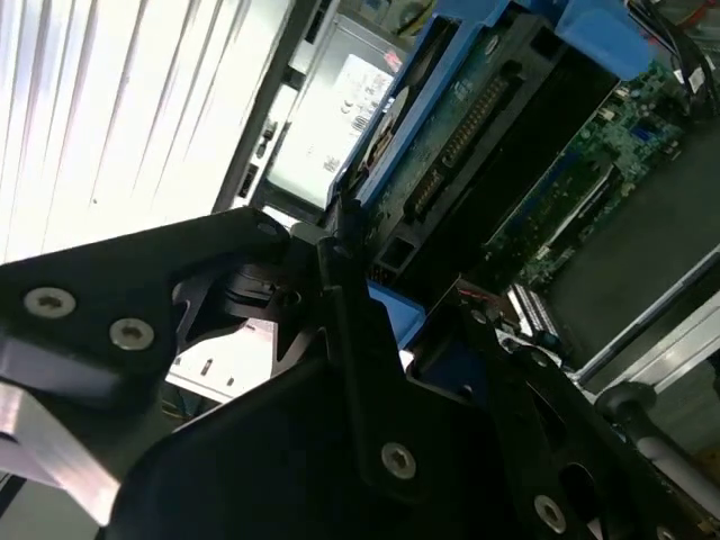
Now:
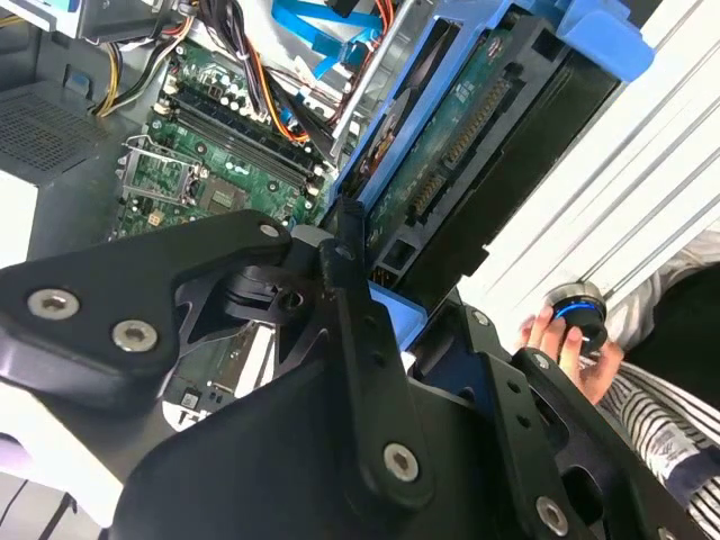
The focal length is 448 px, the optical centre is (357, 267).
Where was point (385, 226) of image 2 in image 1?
moved
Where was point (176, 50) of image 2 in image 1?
out of view
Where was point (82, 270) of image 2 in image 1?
on the gripper
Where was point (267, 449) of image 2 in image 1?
on the gripper
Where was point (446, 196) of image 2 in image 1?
moved
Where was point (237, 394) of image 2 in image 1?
[526, 329]
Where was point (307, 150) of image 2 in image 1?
hidden
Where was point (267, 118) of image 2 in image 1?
hidden
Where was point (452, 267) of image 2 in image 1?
moved
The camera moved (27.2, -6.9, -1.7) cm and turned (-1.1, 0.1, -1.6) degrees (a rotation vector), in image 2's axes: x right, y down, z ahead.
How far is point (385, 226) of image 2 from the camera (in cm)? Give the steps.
Same point in image 1: it moved, so can't triangulate
Estimated depth ≈ 12.9 cm
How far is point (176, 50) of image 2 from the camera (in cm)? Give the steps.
Same point in image 1: out of view, so can't triangulate
Estimated depth ≈ 37.4 cm
